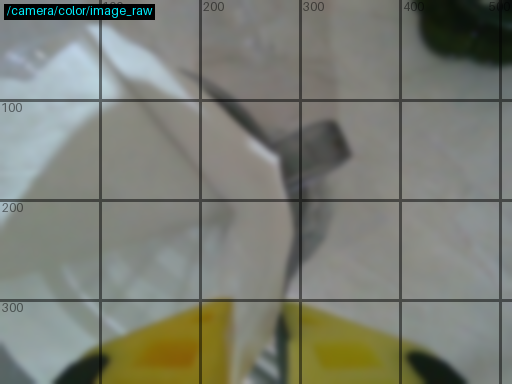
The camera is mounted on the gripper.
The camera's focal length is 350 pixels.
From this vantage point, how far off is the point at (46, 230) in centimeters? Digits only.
12.2

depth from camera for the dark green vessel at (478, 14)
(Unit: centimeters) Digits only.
16.1

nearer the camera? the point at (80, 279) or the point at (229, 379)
point at (229, 379)

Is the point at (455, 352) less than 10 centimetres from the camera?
no

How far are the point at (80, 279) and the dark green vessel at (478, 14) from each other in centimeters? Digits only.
20.6

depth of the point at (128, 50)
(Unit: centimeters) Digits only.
9.1

